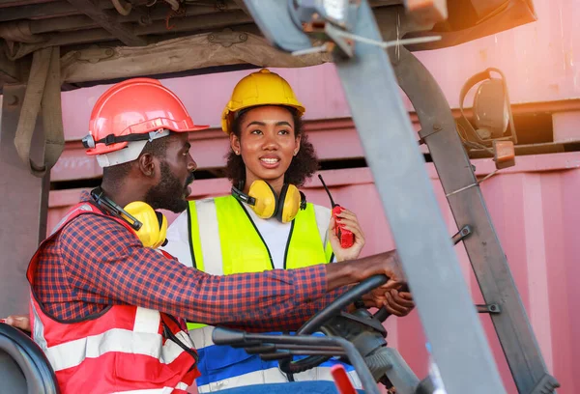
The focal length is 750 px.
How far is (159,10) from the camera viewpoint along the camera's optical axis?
2898mm

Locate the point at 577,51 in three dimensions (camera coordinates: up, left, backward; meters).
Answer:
(0.86, -1.69, -4.40)

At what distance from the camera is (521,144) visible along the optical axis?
15.1 ft

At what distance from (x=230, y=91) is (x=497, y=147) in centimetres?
282

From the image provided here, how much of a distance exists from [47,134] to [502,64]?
9.11 feet

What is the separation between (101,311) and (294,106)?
1616 mm

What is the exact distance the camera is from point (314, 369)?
3.05 meters

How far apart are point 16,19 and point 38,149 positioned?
1.93 feet

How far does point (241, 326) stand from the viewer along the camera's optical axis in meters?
2.43

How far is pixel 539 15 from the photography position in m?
4.45

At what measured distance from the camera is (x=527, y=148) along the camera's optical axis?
14.7ft

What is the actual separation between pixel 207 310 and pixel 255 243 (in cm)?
112

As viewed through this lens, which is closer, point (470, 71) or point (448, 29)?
point (448, 29)

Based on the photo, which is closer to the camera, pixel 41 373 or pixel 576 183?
pixel 41 373

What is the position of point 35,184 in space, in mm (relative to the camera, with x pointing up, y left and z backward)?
(52, 1090, -3205)

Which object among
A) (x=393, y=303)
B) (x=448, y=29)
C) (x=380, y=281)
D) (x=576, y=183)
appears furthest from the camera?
(x=576, y=183)

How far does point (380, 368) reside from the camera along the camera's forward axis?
2.09 m

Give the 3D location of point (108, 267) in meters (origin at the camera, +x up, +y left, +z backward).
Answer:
(-0.21, 0.54, -2.22)

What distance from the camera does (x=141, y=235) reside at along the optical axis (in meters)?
2.43

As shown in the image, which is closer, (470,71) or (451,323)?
(451,323)

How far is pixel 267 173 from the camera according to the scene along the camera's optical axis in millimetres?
3439

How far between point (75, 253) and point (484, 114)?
136cm

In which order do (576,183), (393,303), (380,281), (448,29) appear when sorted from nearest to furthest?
(380,281), (393,303), (448,29), (576,183)
